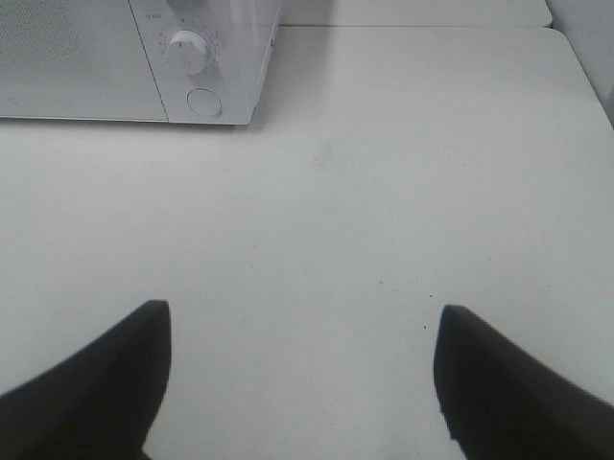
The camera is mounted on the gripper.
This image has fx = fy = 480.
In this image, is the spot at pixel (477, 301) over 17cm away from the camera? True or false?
true
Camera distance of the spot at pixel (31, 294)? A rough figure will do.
approximately 42cm
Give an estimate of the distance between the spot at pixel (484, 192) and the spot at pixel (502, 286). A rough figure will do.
approximately 11cm
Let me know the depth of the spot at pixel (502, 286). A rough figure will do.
approximately 40cm
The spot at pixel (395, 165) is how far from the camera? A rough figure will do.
approximately 50cm
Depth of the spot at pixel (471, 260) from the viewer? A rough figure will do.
approximately 42cm
